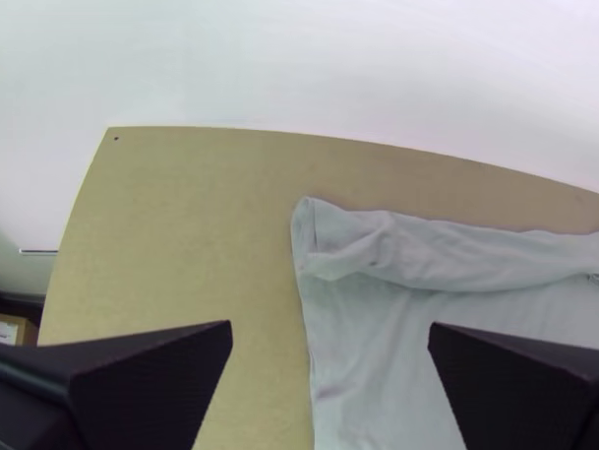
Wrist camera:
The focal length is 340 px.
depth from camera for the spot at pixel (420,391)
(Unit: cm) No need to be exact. about 30 centimetres
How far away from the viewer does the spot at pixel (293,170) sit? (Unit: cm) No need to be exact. about 44 centimetres
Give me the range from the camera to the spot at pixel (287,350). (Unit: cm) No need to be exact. about 31 centimetres
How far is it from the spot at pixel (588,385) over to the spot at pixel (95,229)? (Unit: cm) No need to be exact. about 42 centimetres
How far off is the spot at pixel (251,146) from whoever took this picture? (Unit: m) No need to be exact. about 0.45 metres
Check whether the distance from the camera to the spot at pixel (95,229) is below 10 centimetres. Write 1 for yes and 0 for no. 0
